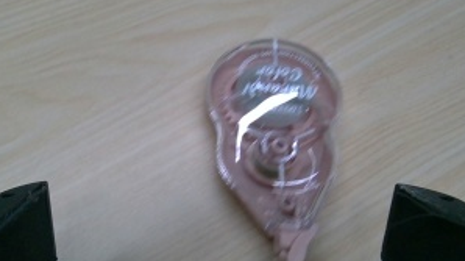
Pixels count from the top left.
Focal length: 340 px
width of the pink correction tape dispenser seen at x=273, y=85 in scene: 4.1 centimeters.
